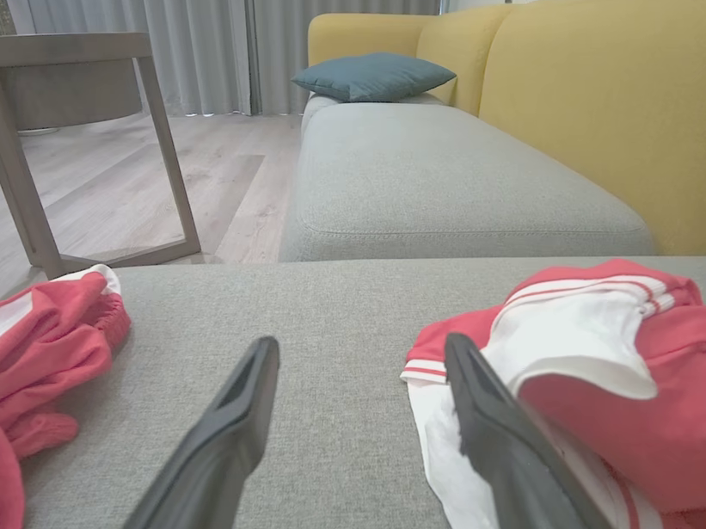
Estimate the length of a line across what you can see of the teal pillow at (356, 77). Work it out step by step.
Actual size: about 65.3 cm
Edge pixels: (294, 77), (455, 77)
Size in the image = 455 - 294 = 161 px
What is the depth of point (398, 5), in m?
3.141
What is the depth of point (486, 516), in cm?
17.7
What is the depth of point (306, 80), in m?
1.680
